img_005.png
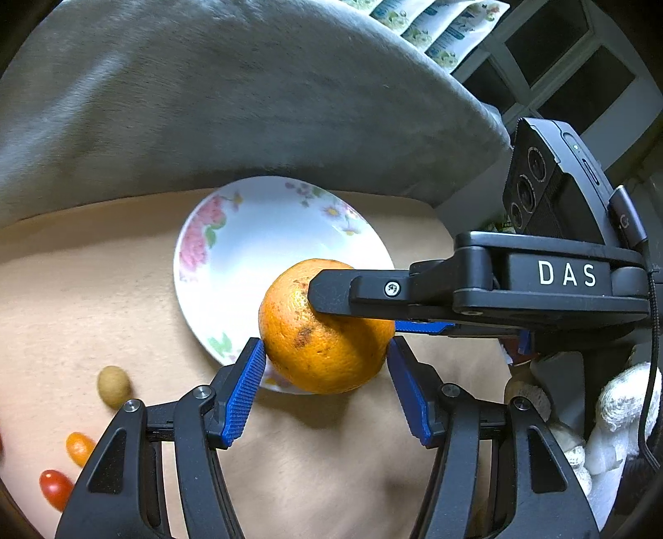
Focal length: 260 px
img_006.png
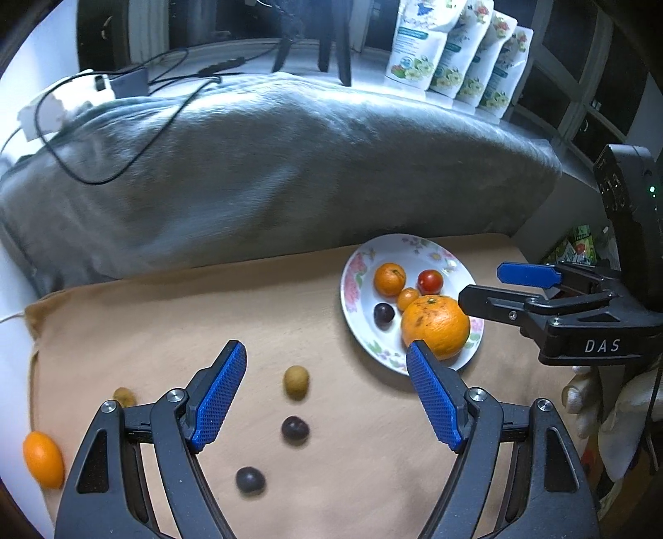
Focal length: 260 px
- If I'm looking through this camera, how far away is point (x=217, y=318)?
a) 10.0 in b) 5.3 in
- a) 10.0 in
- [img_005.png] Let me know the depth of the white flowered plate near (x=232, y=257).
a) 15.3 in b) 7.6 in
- b) 7.6 in
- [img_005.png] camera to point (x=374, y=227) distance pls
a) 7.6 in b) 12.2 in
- b) 12.2 in
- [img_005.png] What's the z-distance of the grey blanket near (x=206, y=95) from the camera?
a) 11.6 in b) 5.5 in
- b) 5.5 in
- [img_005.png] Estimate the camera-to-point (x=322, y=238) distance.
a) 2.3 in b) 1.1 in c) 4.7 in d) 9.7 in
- d) 9.7 in
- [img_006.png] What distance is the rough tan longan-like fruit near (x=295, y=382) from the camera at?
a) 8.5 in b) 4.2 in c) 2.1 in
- a) 8.5 in
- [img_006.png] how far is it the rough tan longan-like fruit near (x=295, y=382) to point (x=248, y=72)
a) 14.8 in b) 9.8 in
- a) 14.8 in
